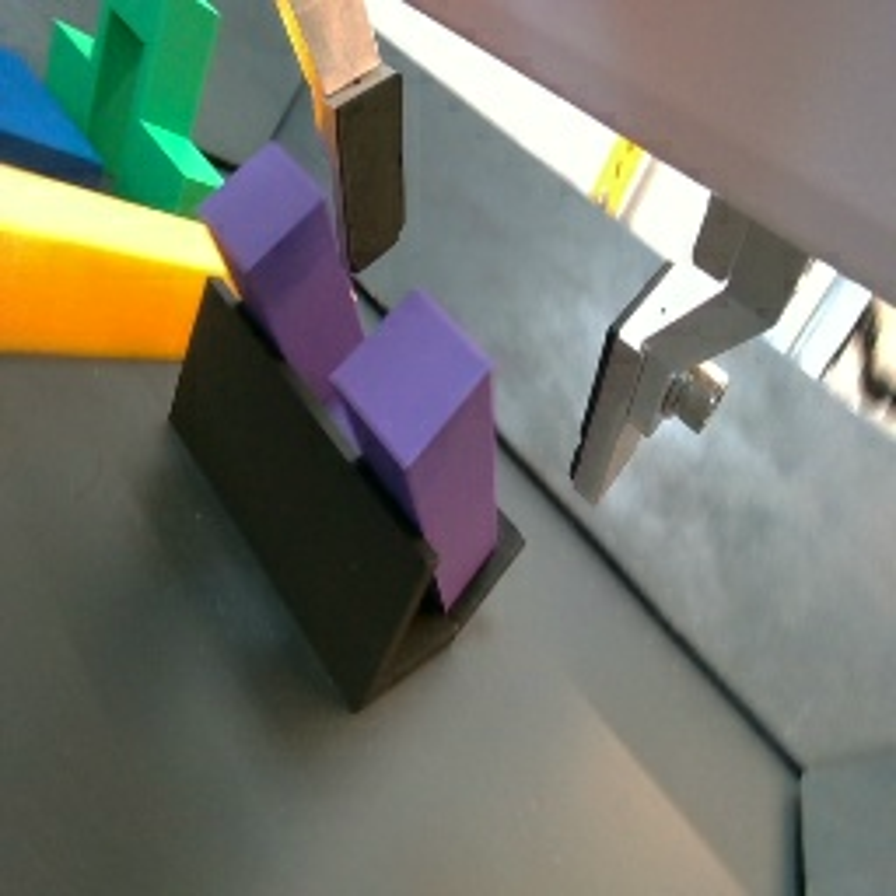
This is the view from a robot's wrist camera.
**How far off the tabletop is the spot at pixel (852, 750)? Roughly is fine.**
2 cm

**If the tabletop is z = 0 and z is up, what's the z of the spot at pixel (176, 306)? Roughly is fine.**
2 cm

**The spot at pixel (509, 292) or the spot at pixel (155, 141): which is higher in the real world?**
the spot at pixel (509, 292)

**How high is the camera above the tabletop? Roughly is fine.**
13 cm

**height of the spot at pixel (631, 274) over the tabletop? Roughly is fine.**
12 cm

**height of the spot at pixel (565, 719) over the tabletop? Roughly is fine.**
0 cm

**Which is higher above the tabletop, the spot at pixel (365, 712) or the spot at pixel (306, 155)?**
the spot at pixel (306, 155)

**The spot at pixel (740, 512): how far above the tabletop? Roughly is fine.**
6 cm

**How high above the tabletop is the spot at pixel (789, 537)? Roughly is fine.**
7 cm

